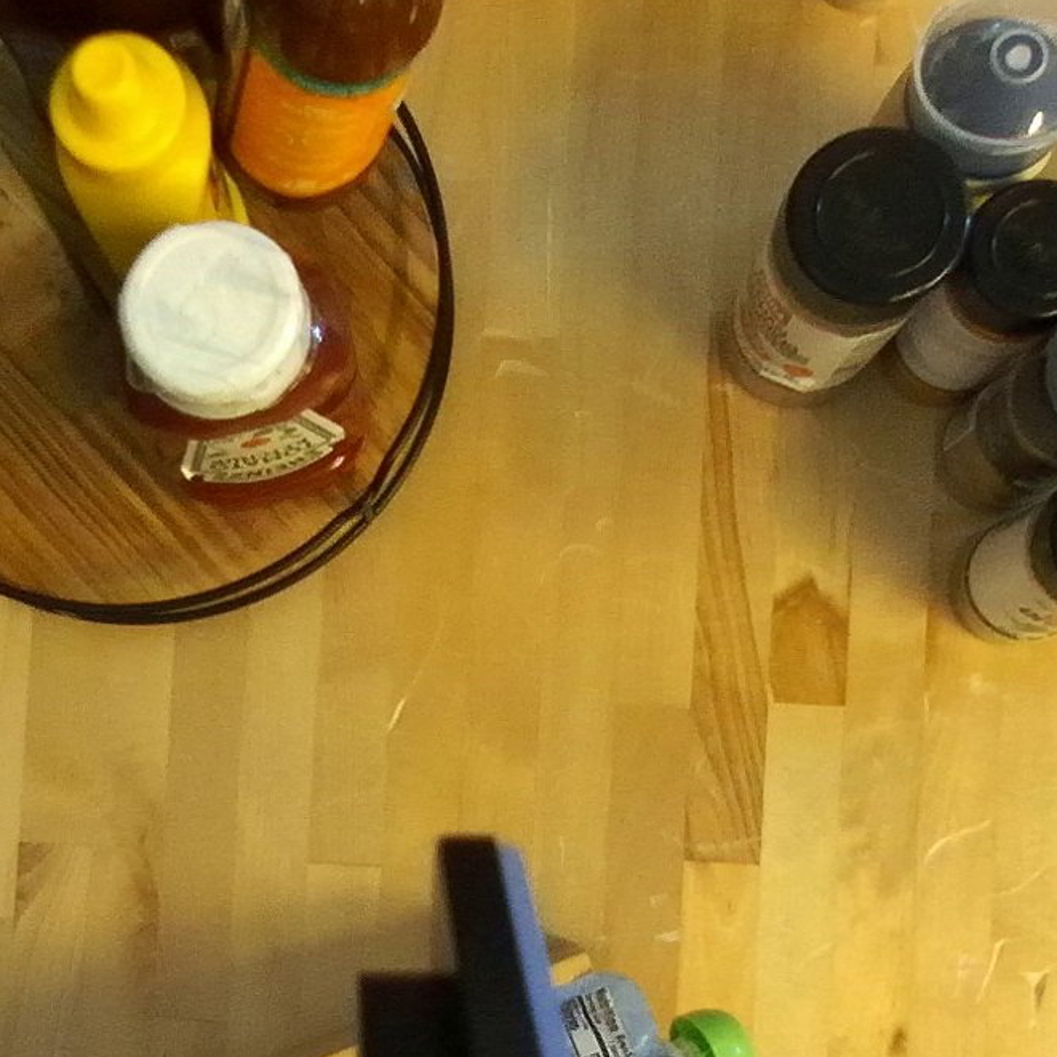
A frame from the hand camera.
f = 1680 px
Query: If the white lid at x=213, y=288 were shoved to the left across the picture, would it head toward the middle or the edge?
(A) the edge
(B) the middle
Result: A
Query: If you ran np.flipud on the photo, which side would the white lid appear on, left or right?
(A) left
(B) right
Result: A
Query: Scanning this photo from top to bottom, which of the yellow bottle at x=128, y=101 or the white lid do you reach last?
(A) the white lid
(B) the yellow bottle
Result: A
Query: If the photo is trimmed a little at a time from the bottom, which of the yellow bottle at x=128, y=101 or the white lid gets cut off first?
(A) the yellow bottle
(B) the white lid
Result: B
